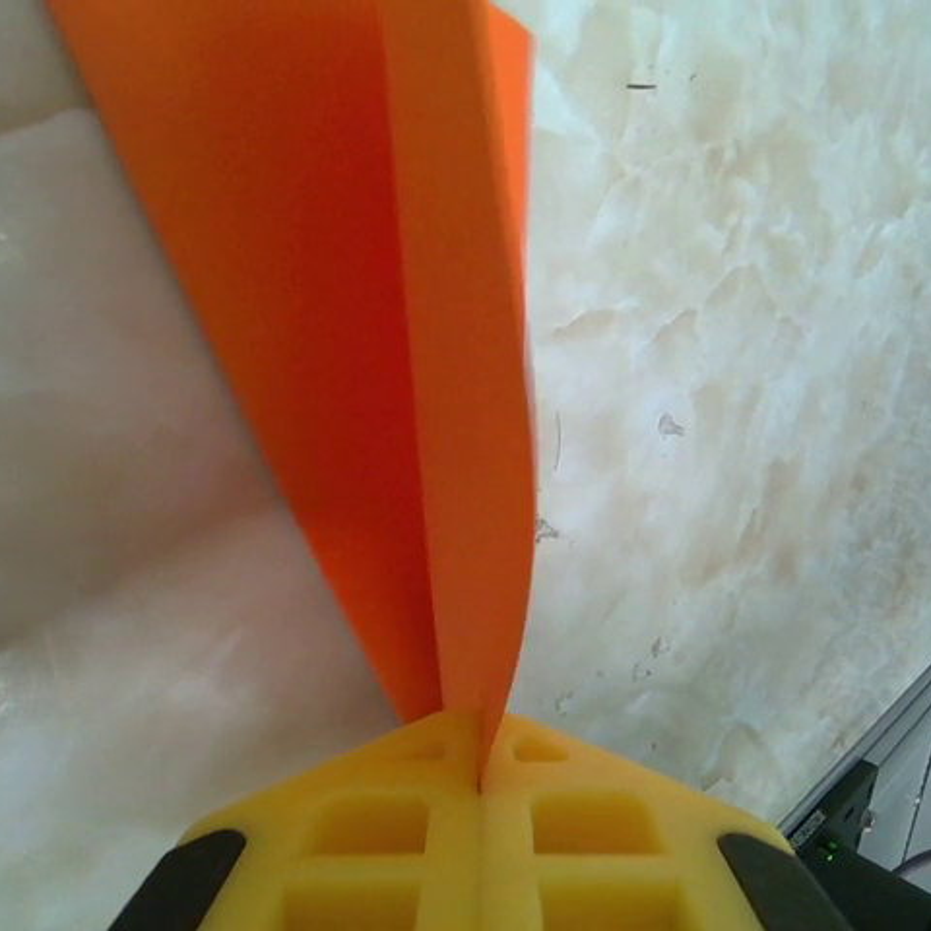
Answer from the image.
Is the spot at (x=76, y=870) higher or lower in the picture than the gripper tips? lower
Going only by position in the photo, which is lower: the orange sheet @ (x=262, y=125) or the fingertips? the fingertips
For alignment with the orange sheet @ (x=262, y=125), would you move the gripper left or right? left
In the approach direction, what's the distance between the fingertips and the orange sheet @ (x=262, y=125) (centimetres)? 4.2
